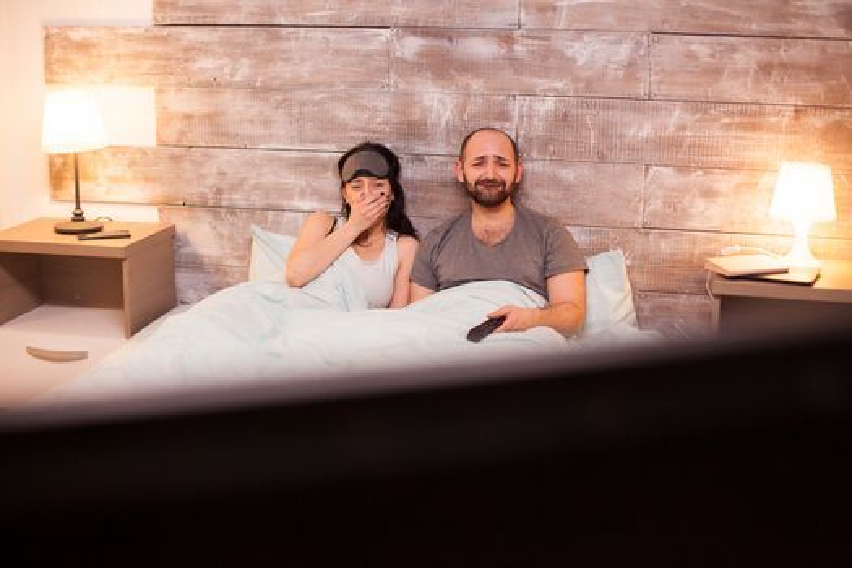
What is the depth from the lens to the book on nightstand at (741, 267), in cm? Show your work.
Opposite edges: (705, 268), (787, 262)
Real span across the line of sight: about 23.6 cm
Apparent span = sqrt((787 - 705)^2 + (268 - 262)^2) = 82 px
Focal length: about 940 px
Depth = focal length * real span / apparent span = 940 * 23.6 / 82 = 270.5 cm
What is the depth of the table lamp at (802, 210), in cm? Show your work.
Opposite edges: (805, 162), (801, 266)
Real span across the line of sight: about 30.0 cm
Apparent span = sqrt((805 - 801)^2 + (266 - 162)^2) = 104 px
Depth = focal length * real span / apparent span = 940 * 30.0 / 104 = 271.2 cm
